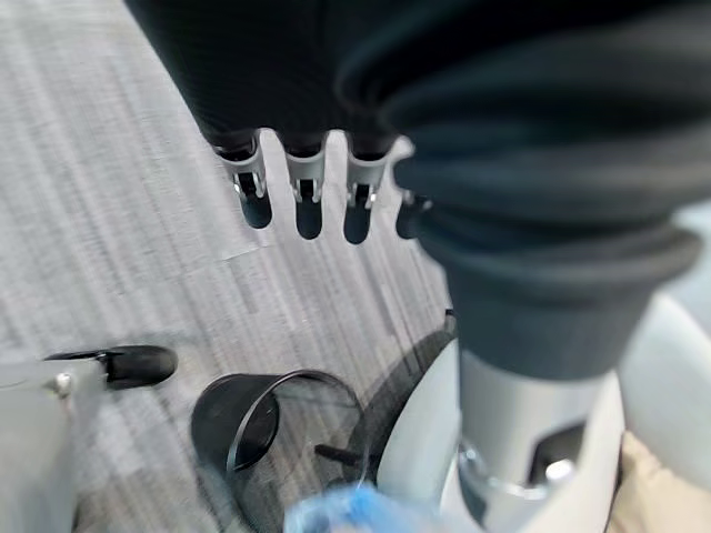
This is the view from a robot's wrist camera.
- I'd like the distance from the camera to point [600, 80].
- 3.9 centimeters.
- hey which is further back, point [394, 244] or point [259, 311]
- Point [394, 244].
- Any idea how far point [600, 80] is from point [394, 244]?
- 84.4 centimeters.
